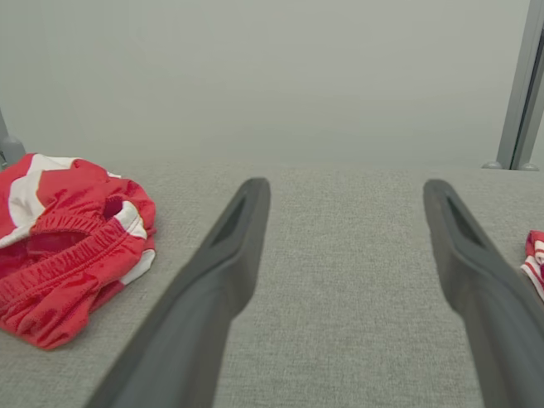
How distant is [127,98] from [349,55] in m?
0.42

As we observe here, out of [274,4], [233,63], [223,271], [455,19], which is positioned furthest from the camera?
[233,63]

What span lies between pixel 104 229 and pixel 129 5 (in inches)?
22.10

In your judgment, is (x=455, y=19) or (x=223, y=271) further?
(x=455, y=19)

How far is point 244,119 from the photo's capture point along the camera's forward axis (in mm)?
773

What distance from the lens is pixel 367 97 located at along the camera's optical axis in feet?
2.28

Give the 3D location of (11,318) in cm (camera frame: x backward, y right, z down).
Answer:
(-27.2, -15.0, 6.6)

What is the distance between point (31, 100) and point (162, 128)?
0.26m

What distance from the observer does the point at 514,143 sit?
679 millimetres

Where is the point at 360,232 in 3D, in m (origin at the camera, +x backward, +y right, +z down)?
(-0.333, 0.073, 0.024)

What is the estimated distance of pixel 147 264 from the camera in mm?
319

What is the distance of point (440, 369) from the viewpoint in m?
0.22

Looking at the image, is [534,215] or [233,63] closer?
[534,215]

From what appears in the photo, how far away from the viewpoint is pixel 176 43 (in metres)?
0.73

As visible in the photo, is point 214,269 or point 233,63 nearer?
point 214,269

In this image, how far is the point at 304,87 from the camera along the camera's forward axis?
0.71 metres

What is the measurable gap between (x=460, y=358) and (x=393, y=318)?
4.7 centimetres

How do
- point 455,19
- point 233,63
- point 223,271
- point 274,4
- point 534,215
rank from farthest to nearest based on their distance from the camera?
point 233,63, point 274,4, point 455,19, point 534,215, point 223,271

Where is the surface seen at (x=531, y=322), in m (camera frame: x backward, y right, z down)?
(-0.061, 0.042, 0.020)

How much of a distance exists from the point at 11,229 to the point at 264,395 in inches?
8.42

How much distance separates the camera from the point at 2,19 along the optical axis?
2.547 feet

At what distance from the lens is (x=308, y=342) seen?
9.79 inches

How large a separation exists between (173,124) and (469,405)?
722 millimetres
